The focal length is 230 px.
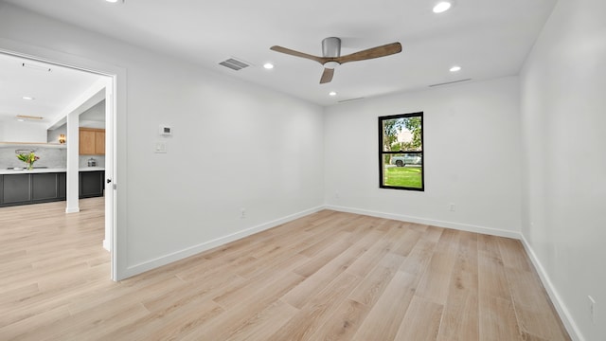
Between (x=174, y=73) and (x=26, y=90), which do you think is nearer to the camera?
(x=174, y=73)

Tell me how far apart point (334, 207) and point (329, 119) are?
2122 millimetres

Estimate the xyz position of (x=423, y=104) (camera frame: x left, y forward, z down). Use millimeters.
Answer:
(-2268, 4395, -1236)

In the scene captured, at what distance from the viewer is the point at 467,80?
3.86m

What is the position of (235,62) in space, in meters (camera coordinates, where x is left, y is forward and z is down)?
(0.88, 3.04, -1.41)

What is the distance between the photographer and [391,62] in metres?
3.05

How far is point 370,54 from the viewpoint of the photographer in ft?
7.56

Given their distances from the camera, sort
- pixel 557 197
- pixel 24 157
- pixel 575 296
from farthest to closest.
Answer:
pixel 24 157 > pixel 557 197 > pixel 575 296

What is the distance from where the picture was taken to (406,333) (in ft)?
5.50

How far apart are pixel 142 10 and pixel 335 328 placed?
118 inches

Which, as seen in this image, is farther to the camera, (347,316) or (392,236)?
(392,236)

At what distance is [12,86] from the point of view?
408 centimetres

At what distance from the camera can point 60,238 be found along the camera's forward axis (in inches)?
143

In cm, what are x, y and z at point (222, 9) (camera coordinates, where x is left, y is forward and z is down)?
(68, 199, -136)

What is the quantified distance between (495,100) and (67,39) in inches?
216

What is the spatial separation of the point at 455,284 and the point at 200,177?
322cm

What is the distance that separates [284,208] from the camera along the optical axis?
181 inches

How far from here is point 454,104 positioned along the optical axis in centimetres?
410

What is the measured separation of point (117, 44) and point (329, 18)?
7.23ft

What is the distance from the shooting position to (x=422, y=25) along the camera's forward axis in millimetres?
2221

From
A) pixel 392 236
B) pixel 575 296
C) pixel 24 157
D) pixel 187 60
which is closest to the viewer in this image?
pixel 575 296

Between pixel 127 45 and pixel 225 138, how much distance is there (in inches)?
59.4

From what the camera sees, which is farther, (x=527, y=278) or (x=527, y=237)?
(x=527, y=237)
